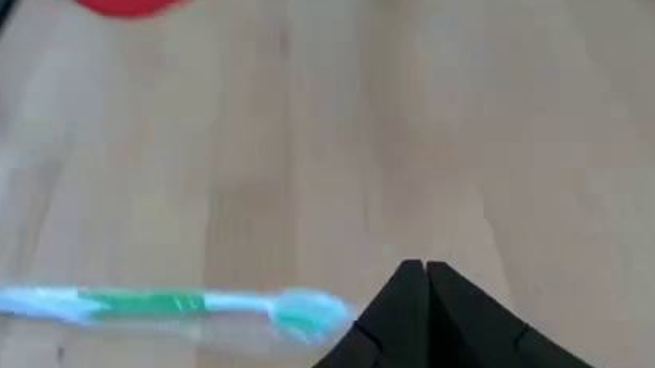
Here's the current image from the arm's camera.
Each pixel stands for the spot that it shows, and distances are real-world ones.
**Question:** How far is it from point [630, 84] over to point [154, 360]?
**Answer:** Roughly 28.9 cm.

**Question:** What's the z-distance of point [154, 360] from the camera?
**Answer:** Roughly 23.2 cm.

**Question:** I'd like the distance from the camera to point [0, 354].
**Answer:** Roughly 24.9 cm.

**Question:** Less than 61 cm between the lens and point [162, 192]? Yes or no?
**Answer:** Yes.

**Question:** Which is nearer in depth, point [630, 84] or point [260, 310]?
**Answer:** Point [260, 310].

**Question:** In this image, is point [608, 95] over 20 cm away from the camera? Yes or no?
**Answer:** Yes.

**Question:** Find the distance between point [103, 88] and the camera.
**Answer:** Roughly 36.7 cm.

